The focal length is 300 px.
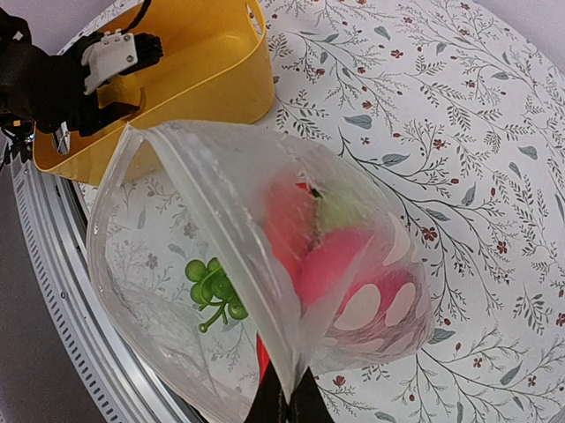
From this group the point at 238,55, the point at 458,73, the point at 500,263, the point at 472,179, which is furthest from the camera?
the point at 238,55

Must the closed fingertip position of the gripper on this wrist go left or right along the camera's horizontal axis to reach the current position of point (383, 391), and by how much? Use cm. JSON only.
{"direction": "right", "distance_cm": 10.0}

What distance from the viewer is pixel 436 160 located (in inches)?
11.99

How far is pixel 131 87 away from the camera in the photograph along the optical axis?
1.256 ft

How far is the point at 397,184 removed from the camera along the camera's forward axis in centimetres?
30.6

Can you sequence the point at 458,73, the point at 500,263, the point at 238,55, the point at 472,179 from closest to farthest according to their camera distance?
the point at 500,263, the point at 472,179, the point at 458,73, the point at 238,55

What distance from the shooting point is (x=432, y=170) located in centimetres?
30.3

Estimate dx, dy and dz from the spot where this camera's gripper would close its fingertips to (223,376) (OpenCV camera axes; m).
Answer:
(-0.066, 0.128, 0.192)

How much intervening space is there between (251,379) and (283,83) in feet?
1.155

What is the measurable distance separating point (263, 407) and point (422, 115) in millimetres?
348

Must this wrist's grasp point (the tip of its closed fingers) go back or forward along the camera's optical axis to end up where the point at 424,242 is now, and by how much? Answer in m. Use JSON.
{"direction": "forward", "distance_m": 0.193}

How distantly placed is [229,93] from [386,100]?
0.188 metres

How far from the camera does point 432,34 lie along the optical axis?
0.348 meters

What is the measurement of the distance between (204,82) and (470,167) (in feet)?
0.964

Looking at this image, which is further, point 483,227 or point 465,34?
point 465,34

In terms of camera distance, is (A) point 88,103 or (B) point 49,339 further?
(B) point 49,339

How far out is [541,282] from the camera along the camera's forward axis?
0.247 metres

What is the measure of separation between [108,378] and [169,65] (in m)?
0.454

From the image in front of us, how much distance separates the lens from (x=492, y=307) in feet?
0.834

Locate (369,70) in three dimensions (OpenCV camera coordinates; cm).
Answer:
(11.0, -17.9, 34.8)

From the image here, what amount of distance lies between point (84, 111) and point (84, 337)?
11.55 inches

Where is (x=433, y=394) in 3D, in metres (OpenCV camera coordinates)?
(0.155, 0.191, 0.244)

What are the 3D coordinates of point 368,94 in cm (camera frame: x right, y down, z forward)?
(10.3, -14.0, 33.9)

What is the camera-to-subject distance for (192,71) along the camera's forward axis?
0.390 metres

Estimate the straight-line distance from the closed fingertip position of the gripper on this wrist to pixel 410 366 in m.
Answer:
0.233

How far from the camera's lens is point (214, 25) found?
376mm

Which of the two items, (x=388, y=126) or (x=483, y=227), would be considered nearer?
(x=483, y=227)
